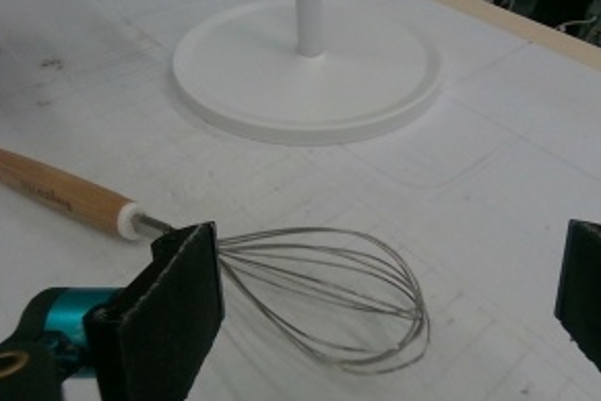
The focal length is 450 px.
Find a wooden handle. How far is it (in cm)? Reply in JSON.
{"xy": [77, 197], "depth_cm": 22.9}
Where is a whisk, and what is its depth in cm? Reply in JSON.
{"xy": [323, 278], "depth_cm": 22.2}
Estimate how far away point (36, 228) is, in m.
0.237
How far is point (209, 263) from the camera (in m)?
0.095
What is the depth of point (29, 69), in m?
0.343
